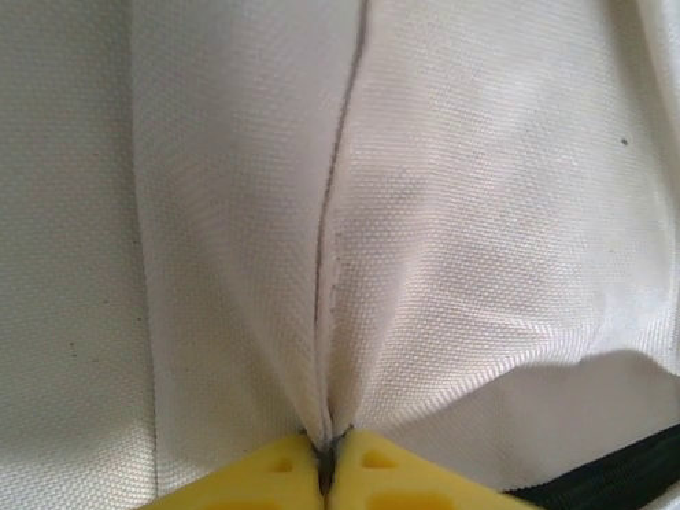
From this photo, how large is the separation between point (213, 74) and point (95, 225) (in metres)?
0.030

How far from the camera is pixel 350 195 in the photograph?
0.094m

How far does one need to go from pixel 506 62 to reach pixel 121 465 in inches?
4.03

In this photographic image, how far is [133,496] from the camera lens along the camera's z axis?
9.6 centimetres

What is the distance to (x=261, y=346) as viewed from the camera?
92 millimetres

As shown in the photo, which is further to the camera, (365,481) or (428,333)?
(428,333)

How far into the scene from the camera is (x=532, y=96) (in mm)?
108

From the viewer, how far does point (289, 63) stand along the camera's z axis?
0.082m

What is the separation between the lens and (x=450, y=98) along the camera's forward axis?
99 millimetres

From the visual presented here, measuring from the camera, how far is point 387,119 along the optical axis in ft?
0.310

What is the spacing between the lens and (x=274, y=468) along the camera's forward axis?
0.077 meters

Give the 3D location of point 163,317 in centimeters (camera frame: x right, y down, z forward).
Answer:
(-2.9, 1.0, 8.9)

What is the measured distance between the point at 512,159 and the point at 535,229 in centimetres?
1.6

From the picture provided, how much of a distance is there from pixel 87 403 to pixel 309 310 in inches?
1.60

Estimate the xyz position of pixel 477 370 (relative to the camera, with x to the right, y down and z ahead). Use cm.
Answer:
(2.9, 2.4, 11.3)

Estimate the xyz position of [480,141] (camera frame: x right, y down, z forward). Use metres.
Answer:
(0.027, -0.022, 0.104)

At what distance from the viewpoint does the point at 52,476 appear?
89mm

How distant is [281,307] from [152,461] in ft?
0.120

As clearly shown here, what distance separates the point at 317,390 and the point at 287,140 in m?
0.043

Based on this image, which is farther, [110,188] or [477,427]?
[477,427]
